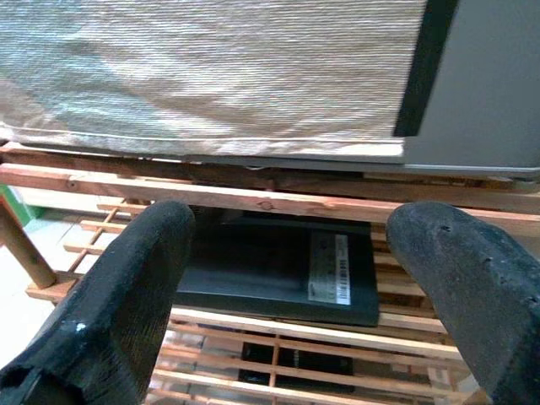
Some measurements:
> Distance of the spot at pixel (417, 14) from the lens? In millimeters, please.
167 millimeters
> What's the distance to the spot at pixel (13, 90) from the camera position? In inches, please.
9.3 inches
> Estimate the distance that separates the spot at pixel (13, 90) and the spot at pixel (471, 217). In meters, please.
0.288 meters
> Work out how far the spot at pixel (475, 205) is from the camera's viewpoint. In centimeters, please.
26.0 centimeters
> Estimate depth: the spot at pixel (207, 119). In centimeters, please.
22.8 centimeters
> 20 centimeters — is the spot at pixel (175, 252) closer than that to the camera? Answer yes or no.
Yes
